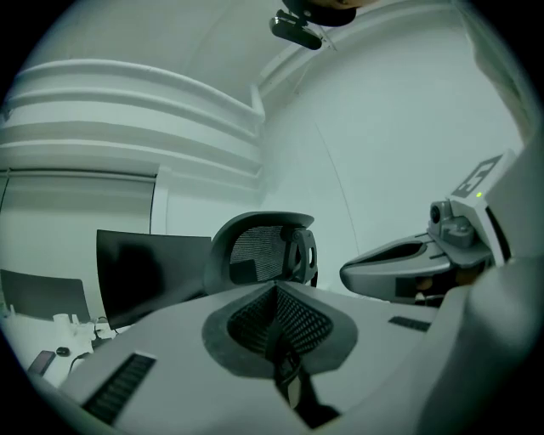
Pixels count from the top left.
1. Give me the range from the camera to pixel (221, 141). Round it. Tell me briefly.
The camera's distance to pixel (221, 141) comes out to 109 centimetres.
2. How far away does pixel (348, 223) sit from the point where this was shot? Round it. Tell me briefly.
From the lens, pixel (348, 223) is about 86 centimetres away.
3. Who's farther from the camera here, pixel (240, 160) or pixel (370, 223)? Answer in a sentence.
Seen from the camera, of pixel (240, 160) and pixel (370, 223) the further one is pixel (240, 160).
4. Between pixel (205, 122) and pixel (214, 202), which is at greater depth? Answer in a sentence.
Measured from the camera, the farther of pixel (205, 122) and pixel (214, 202) is pixel (214, 202).
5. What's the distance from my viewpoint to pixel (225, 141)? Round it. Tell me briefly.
Judging by eye, pixel (225, 141) is 112 centimetres from the camera.
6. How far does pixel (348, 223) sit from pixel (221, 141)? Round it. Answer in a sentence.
The segment joining pixel (221, 141) and pixel (348, 223) has a length of 133 centimetres.
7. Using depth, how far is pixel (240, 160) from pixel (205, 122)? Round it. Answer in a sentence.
A straight line from pixel (240, 160) to pixel (205, 122) would be 54 centimetres long.
